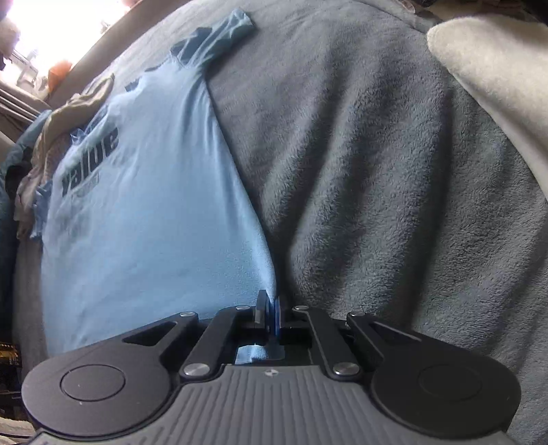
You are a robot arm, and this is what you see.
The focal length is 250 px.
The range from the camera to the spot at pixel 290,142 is 21 cm.
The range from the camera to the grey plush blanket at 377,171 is 17 cm.
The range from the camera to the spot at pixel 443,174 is 15 cm.
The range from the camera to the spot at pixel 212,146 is 24 cm.
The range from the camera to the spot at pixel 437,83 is 16 cm.
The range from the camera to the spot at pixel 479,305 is 11 cm.
